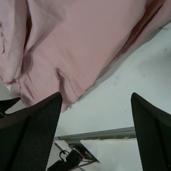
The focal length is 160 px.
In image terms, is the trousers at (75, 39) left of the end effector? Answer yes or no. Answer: Yes.
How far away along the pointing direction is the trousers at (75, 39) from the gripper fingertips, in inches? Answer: 4.6
